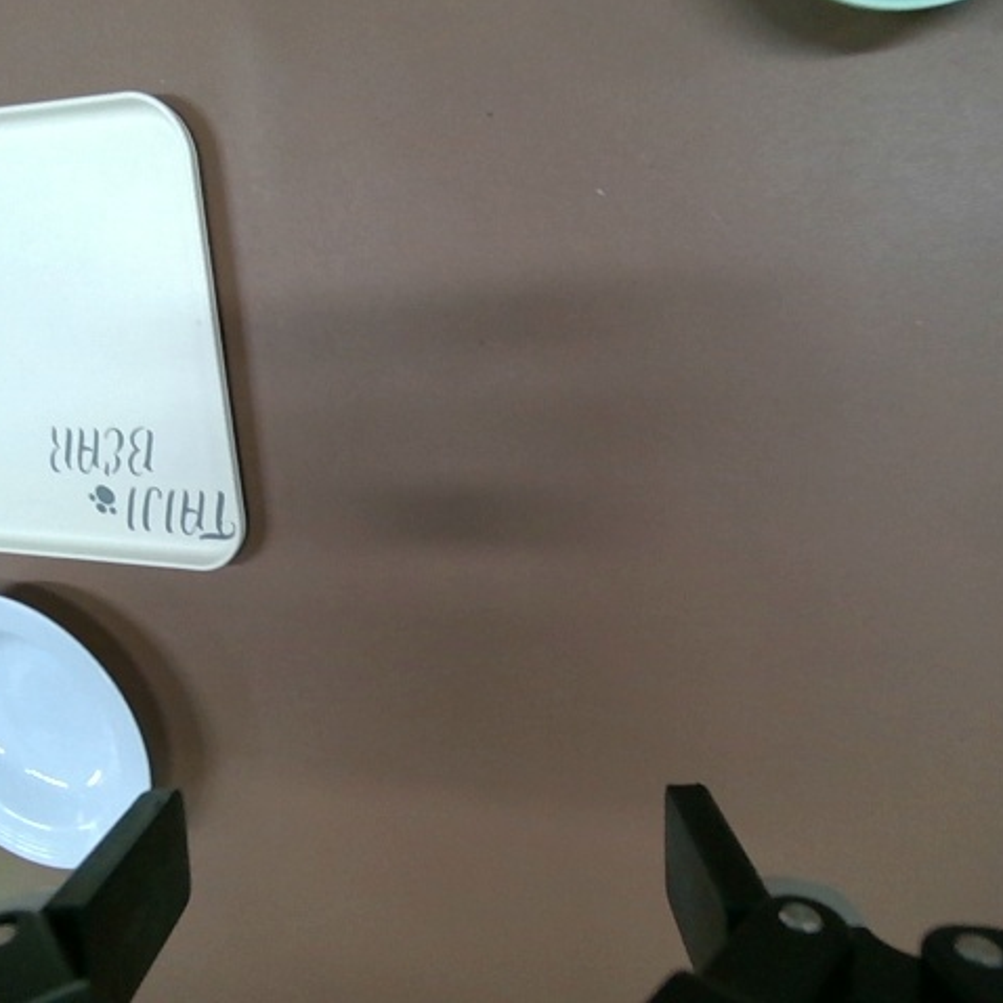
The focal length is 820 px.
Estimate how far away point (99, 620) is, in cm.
55.0
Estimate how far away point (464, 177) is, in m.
0.386
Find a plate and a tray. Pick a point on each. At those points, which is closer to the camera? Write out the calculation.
Plate: at (22, 729), depth ≈ 59.6 cm
Tray: at (17, 393), depth ≈ 50.6 cm
Depths: 50.6 < 59.6
Closer: tray
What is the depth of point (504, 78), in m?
0.367
